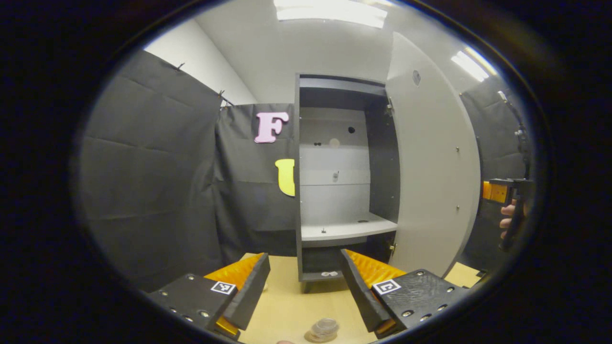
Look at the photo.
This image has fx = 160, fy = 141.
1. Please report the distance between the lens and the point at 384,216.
603 mm
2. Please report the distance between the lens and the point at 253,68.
1923 mm
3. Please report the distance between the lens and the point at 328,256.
634 mm
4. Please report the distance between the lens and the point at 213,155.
1072 mm
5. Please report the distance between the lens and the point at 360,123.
785 mm
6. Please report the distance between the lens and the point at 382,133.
611 mm
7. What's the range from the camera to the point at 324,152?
773 mm
